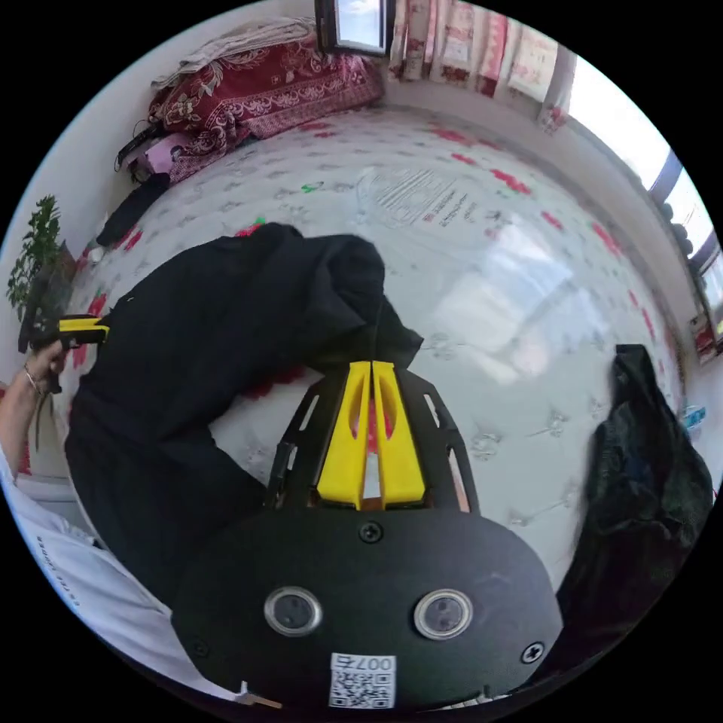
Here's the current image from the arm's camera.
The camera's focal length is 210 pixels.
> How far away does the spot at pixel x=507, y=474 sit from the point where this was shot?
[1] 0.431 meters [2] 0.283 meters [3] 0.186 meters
[3]
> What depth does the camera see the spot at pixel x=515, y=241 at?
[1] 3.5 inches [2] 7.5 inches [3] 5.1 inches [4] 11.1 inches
[4]
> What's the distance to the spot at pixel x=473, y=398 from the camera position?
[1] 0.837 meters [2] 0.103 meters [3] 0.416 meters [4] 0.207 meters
[4]
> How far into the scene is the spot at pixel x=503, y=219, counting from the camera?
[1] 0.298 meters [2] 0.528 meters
[1]
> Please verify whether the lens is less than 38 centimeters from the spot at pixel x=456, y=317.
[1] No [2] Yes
[2]
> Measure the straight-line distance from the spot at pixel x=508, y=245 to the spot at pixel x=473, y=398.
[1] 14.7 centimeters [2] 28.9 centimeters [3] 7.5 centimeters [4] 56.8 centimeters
[2]
